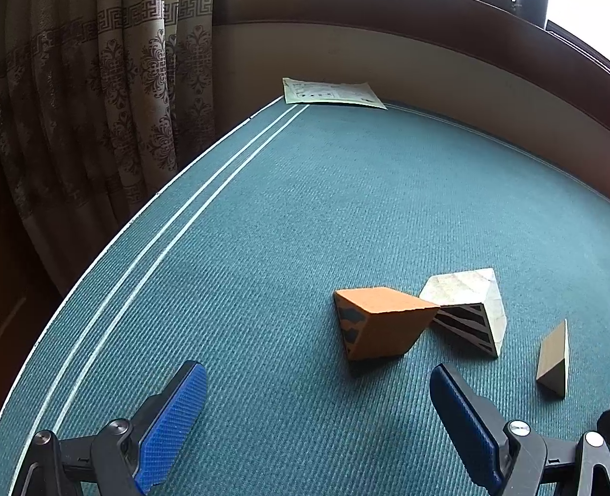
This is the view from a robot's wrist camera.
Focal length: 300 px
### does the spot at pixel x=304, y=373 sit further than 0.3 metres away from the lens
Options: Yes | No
No

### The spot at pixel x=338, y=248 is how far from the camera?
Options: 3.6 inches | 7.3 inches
7.3 inches

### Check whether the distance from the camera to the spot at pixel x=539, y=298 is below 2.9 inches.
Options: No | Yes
No

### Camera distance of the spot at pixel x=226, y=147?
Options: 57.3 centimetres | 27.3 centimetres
27.3 centimetres

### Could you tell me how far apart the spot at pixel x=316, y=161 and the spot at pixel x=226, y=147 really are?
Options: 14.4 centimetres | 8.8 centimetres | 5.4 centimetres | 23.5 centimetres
8.8 centimetres

